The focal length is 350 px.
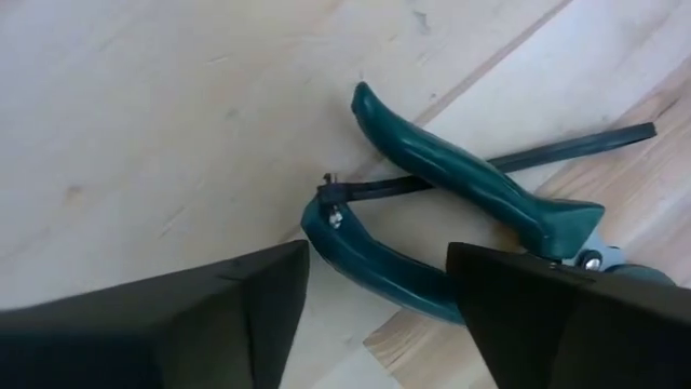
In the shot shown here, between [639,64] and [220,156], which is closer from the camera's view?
[220,156]

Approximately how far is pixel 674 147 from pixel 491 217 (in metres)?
0.078

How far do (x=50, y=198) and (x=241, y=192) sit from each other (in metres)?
0.050

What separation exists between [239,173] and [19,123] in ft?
0.184

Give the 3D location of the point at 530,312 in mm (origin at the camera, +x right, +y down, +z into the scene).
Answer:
(38, 24, 72)

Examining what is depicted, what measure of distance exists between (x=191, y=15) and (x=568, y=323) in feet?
0.367

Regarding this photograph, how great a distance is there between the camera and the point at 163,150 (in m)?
0.097

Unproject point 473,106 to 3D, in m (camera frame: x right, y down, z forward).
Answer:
(0.041, -0.029, 0.111)

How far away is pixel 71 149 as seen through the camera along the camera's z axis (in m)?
0.093

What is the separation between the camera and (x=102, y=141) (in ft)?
0.308

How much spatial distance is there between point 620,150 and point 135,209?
0.530 ft

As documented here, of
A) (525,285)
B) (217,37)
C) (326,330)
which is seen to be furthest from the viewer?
(326,330)

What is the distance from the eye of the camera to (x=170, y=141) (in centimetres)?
9.7

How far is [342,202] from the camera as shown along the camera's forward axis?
102 millimetres

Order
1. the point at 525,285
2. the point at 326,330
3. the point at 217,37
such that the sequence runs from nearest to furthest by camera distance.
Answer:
the point at 525,285, the point at 217,37, the point at 326,330

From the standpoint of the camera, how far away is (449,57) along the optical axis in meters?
0.107

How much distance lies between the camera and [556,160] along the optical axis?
0.118 m

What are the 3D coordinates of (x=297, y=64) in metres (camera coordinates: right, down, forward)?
(-0.014, -0.038, 0.099)

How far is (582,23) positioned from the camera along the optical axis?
11.3 cm

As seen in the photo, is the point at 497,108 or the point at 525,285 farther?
the point at 497,108

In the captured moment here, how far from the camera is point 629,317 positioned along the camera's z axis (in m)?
0.051

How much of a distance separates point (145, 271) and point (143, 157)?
0.110 ft
